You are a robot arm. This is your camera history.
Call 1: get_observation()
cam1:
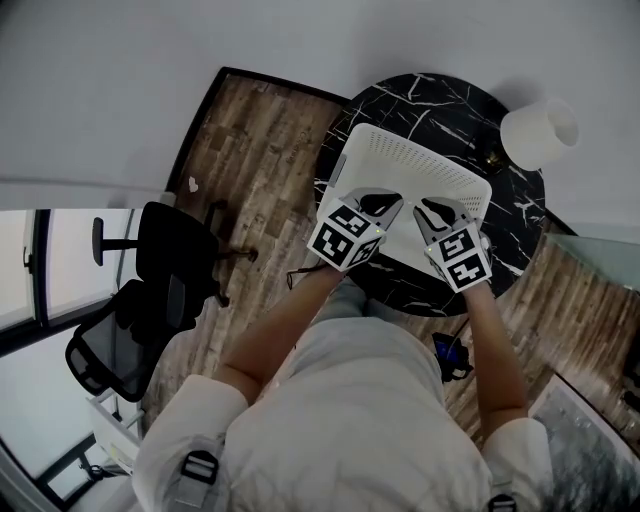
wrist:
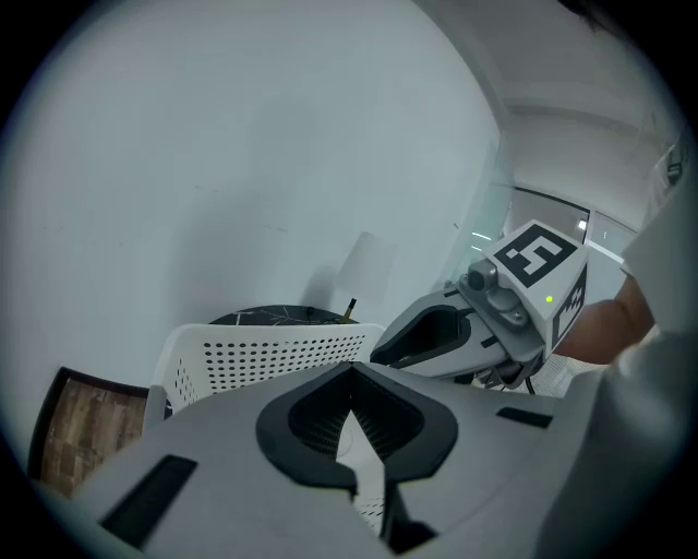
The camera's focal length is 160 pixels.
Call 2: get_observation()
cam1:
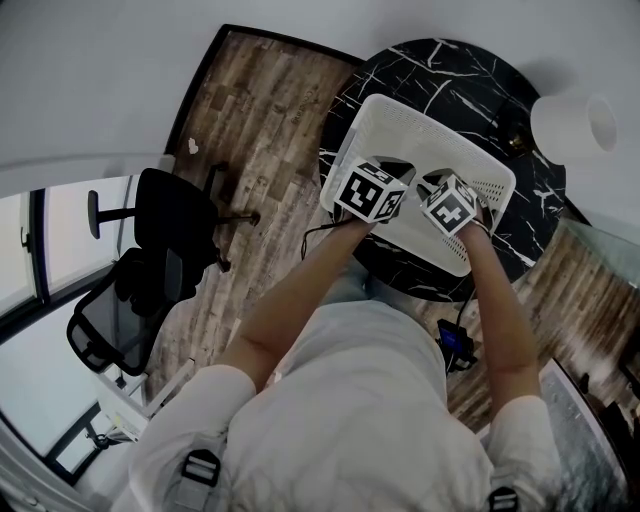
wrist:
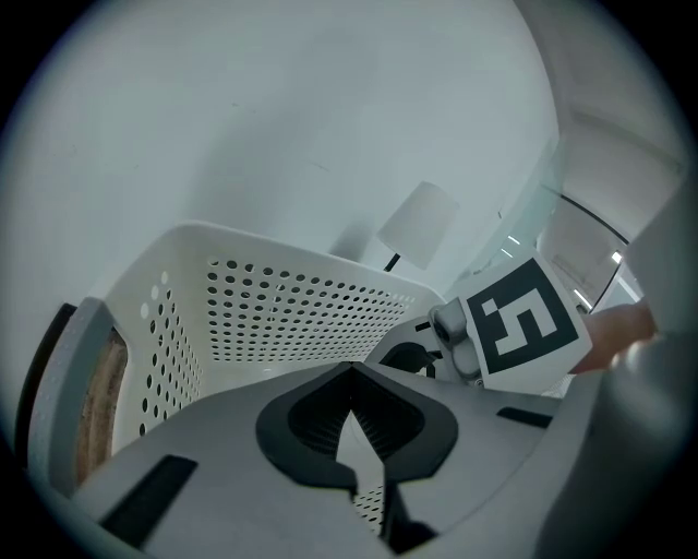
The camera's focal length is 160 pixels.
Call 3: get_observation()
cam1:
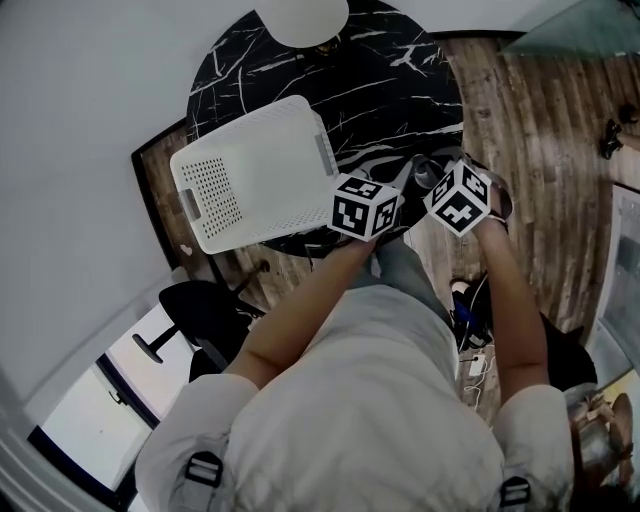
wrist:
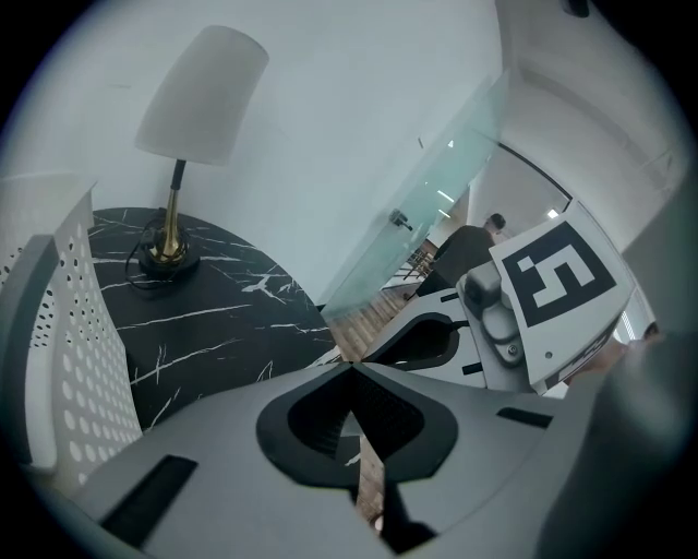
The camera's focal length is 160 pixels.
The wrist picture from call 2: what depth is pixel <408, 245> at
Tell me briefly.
Close to 35 centimetres.
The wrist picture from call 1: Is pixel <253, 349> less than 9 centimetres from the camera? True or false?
false
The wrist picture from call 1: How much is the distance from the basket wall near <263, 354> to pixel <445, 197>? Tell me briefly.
About 110 centimetres.
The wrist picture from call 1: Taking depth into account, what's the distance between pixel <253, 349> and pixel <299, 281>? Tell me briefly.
Somewhere around 44 centimetres.
